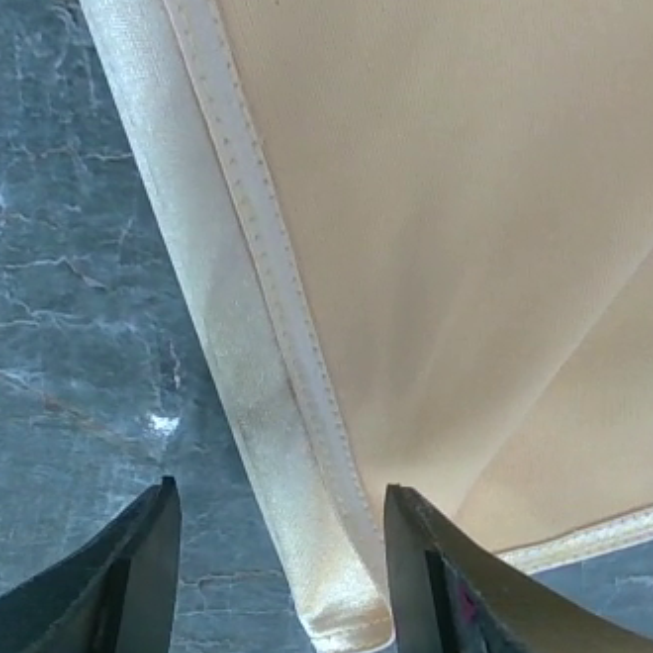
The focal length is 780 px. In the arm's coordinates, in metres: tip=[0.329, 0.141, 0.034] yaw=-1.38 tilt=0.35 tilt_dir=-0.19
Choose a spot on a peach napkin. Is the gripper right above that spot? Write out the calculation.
Peach napkin: pixel (612, 214)
Spot straight below the gripper: (267, 440)
Error right in the image ~ 0.068 m
Error up in the image ~ 0.047 m
Image right, in the arm's axes = (cos(yaw), sin(yaw)) = (cos(-1.38), sin(-1.38)) = (0.190, -0.982)
Image up, in the arm's axes = (-sin(yaw), cos(yaw)) = (0.982, 0.190)
Move = error right * image right + error up * image up = 0.068 * (0.190, -0.982) + 0.047 * (0.982, 0.190) = (0.059, -0.058) m
Goal = tip + move = (0.329, 0.141) + (0.059, -0.058) = (0.388, 0.083) m
Length of the move = sqrt(0.059**2 + (-0.058)**2) = 0.083 m
Lined up (within 0.02 m)? 0.083 >= 0.02, so no
